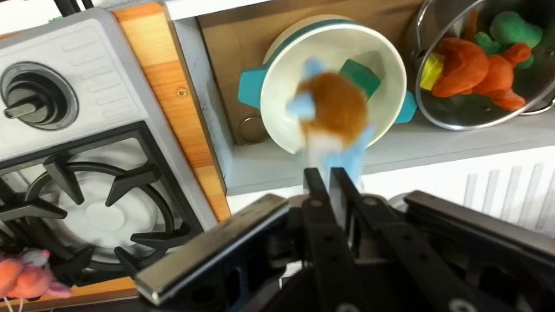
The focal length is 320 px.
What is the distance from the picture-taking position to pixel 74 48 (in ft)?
0.651

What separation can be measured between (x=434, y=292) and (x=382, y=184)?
0.214m

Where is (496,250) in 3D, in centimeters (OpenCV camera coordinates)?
(7.5, 3.2, 10.9)

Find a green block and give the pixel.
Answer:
[359,77]

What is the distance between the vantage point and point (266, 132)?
348 millimetres

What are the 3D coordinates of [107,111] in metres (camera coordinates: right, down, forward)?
(-0.116, -0.031, 0.219)

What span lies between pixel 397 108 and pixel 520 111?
0.387 ft

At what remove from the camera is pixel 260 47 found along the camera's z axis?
0.300m

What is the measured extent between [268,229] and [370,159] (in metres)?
0.216

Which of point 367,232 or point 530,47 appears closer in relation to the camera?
point 367,232

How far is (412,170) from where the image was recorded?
27.5 centimetres

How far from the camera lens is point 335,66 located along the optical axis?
305 millimetres

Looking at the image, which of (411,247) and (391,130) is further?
(391,130)

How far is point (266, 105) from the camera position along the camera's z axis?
0.269 meters

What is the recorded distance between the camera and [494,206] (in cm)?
29.3

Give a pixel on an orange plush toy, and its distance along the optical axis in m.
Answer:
(498, 72), 0.274 m

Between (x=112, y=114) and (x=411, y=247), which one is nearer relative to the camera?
(x=411, y=247)

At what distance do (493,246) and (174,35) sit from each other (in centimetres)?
21.4

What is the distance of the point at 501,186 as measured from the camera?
0.281 m
